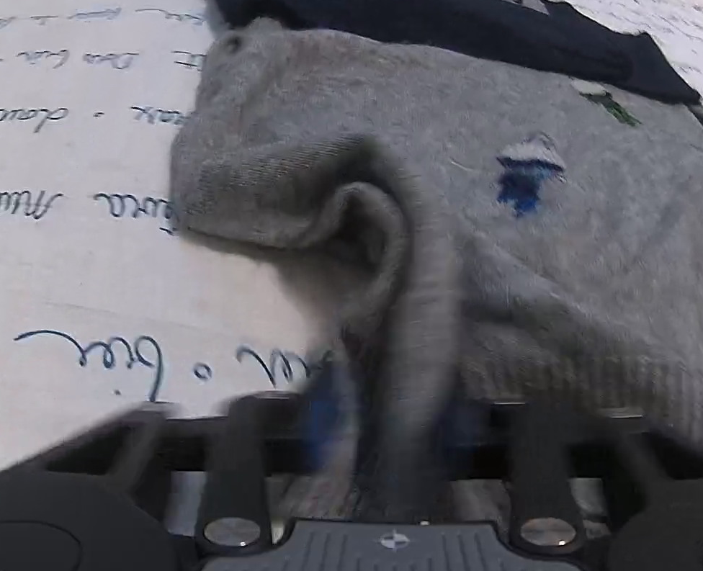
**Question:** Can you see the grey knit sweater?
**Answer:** yes

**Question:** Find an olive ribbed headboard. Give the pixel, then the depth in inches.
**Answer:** no olive ribbed headboard in this image

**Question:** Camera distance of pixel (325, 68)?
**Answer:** approx. 11.1 inches

